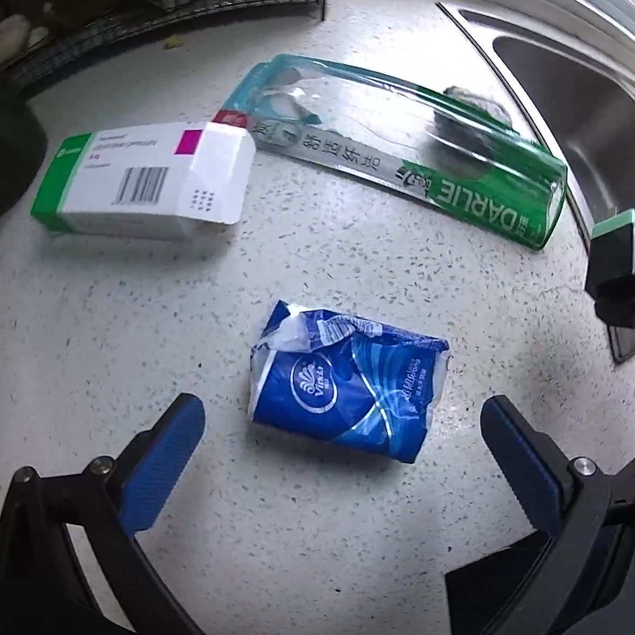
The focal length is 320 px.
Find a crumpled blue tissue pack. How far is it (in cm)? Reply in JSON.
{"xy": [346, 385], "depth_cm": 13.3}
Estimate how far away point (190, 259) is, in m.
0.159
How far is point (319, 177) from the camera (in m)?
0.178
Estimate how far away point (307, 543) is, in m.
0.131
